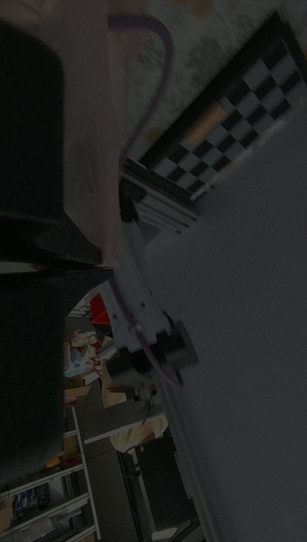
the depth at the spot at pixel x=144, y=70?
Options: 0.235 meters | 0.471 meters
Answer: 0.471 meters
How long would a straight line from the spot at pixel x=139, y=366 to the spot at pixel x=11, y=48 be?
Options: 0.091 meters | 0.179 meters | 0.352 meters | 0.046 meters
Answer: 0.352 meters
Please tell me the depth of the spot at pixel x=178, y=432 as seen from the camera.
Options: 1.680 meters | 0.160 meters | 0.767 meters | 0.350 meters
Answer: 0.767 meters
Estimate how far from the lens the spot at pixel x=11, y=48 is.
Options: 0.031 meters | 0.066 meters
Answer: 0.031 meters
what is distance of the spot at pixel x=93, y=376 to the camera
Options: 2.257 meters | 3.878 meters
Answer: 3.878 meters
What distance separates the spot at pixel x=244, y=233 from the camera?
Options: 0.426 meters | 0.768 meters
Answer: 0.768 meters
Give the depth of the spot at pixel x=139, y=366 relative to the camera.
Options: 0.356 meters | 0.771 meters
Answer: 0.356 meters
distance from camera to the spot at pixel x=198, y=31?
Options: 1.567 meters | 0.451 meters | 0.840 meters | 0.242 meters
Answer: 0.451 meters
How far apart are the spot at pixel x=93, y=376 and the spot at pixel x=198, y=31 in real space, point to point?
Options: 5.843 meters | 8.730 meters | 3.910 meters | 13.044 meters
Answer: 3.910 meters
